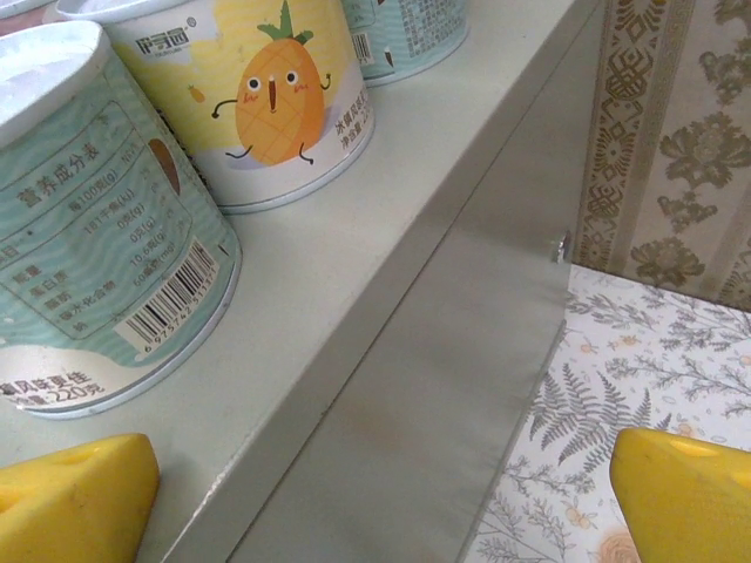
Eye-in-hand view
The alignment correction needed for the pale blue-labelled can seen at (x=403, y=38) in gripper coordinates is 0.3 inches to the right and 3.2 inches up.
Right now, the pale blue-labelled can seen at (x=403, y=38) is 5.6 inches from the gripper tips.
